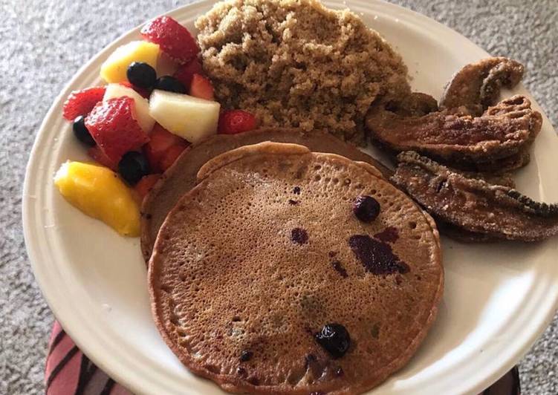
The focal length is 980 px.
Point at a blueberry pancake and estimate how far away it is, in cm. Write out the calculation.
Position in the image: (221, 145)
Edge pixels: (143, 201), (331, 134)
Apparent size = sqrt((331 - 143)**2 + (201 - 134)**2) = 200 px
Real size ~ 9.6 cm
Depth = focal length * real size / apparent size = 980 * 9.6 / 200 = 47.0 cm
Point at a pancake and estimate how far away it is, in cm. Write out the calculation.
Position in the image: (293, 274)
Edge pixels: (150, 265), (442, 283)
Apparent size = sqrt((442 - 150)**2 + (283 - 265)**2) = 293 px
Real size ~ 12.8 cm
Depth = focal length * real size / apparent size = 980 * 12.8 / 293 = 42.8 cm
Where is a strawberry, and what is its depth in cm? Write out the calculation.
Position in the image: (116, 127)
Edge pixels: (104, 102), (127, 151)
Apparent size = sqrt((127 - 104)**2 + (151 - 102)**2) = 54 px
Real size ~ 2.6 cm
Depth = focal length * real size / apparent size = 980 * 2.6 / 54 = 47.2 cm
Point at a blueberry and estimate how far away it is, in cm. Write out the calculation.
Position in the image: (333, 339)
Edge pixels: (322, 328), (346, 351)
Apparent size = sqrt((346 - 322)**2 + (351 - 328)**2) = 33 px
Real size ~ 1.4 cm
Depth = focal length * real size / apparent size = 980 * 1.4 / 33 = 41.6 cm
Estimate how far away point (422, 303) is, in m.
0.423
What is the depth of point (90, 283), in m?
0.439
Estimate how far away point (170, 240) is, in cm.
44.3
